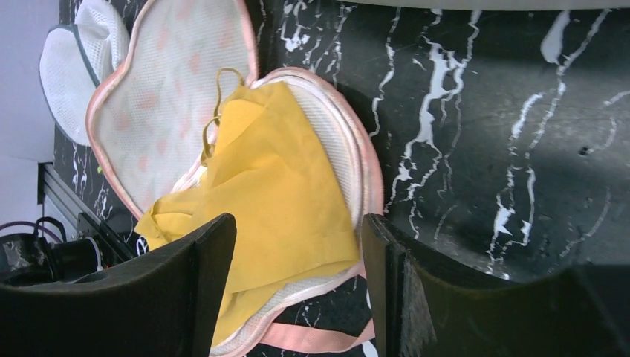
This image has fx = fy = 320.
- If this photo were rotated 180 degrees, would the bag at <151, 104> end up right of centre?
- yes
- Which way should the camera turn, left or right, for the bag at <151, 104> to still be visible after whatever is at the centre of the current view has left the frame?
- left
